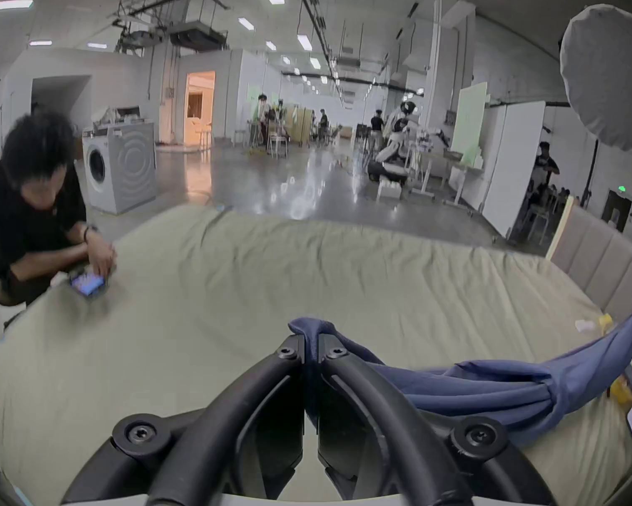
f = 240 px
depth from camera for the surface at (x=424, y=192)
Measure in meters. I'd estimate 3.604 meters.
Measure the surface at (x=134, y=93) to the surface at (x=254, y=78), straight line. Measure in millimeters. About 3641 millimeters, straight-line.
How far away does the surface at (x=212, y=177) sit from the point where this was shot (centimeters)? It's about 331.4 centimeters away.
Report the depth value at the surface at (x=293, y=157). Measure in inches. 200.1 inches from the camera.
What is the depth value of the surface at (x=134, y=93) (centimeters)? Around 439.9 centimeters.
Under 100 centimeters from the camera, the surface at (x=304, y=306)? Yes.
